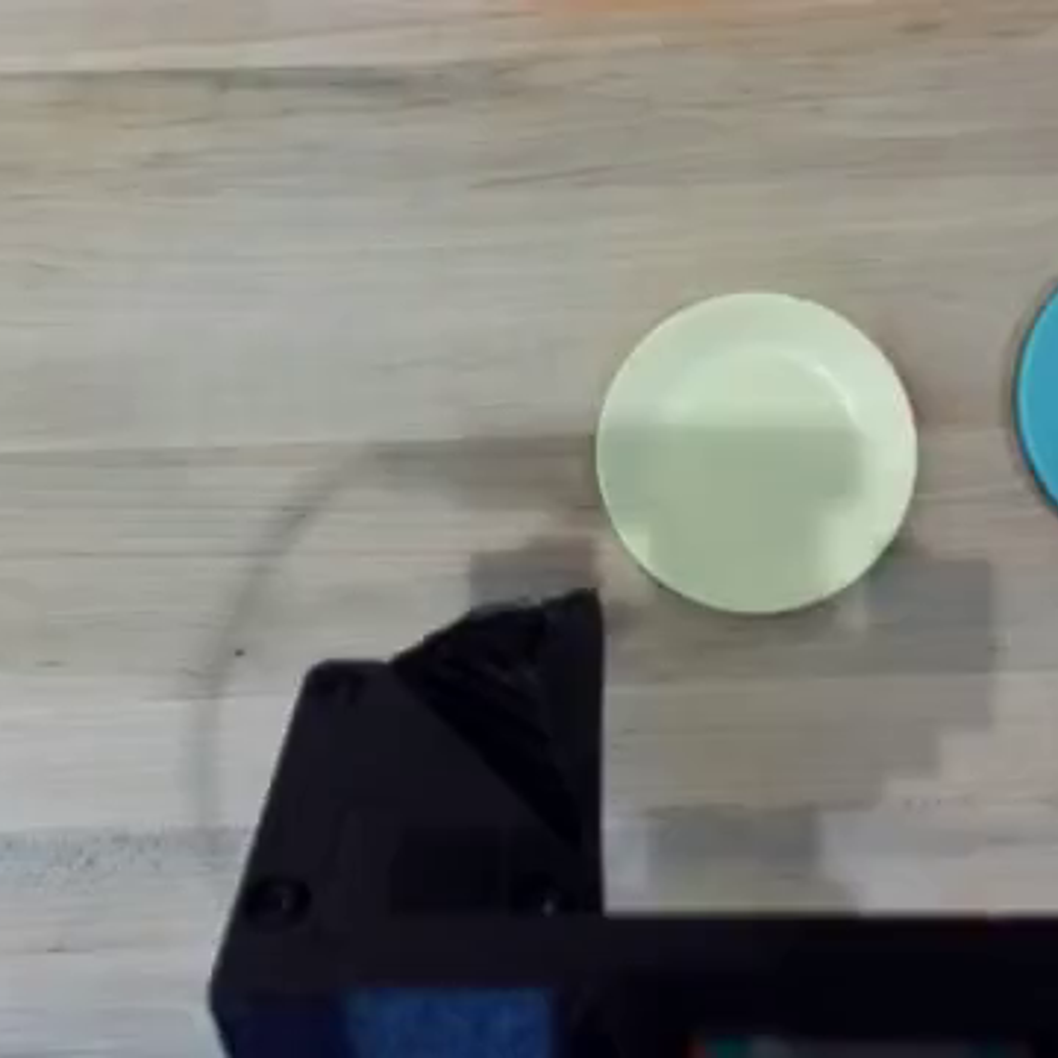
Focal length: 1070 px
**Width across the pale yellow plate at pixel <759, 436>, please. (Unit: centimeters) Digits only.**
11.4

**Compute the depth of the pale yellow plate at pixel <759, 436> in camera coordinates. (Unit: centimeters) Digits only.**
38.9

